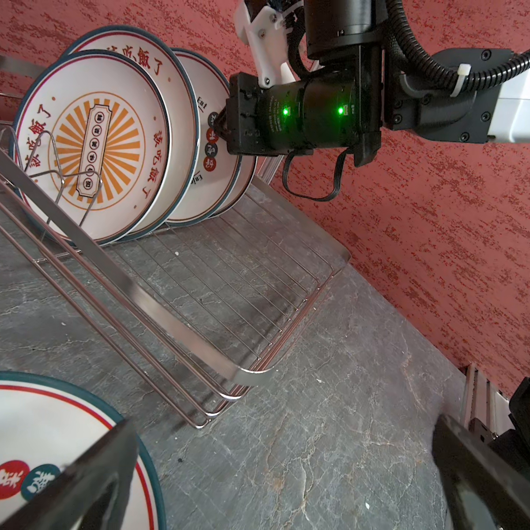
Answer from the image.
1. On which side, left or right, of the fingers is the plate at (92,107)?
Left.
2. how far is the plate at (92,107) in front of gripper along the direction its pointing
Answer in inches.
11 in.
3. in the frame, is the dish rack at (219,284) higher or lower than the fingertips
Higher.
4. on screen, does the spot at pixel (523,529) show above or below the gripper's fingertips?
Below.
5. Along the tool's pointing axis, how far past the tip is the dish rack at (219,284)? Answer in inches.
12 in.
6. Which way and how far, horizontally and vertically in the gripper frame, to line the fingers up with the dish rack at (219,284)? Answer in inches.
Left by 3 in, down by 5 in.
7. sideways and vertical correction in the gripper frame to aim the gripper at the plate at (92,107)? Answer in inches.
Left by 8 in, up by 3 in.
